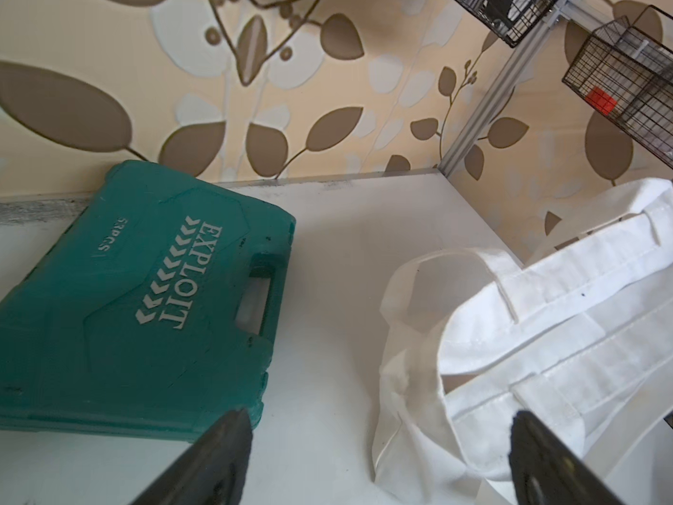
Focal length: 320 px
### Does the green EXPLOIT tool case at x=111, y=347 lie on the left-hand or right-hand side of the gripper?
left

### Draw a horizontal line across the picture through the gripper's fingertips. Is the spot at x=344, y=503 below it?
yes

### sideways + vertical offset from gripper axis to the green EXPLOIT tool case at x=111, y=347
left: 19.4 cm, down: 7.8 cm

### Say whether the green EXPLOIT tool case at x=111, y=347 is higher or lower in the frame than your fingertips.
higher

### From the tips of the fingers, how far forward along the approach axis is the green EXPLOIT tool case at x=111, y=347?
11.3 cm

